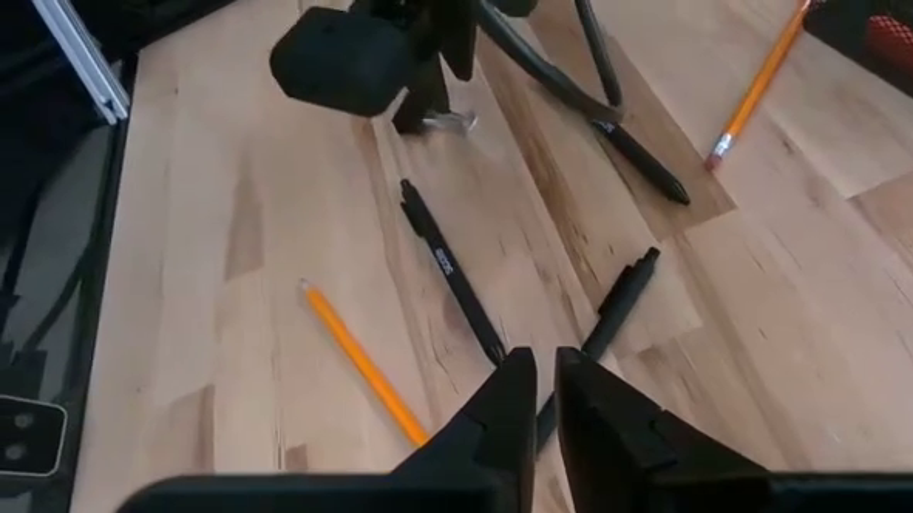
| the black pen near 413,206 horizontal offset from tool tip | Left: 6.6 centimetres. |
| the orange pencil near 365,365 horizontal offset from tool tip | Left: 8.4 centimetres. |
| the orange pencil near 365,365 depth estimate | 26.4 centimetres. |
| the orange pencil near 365,365 vertical offset from gripper line, gripper frame | Down: 7.9 centimetres. |
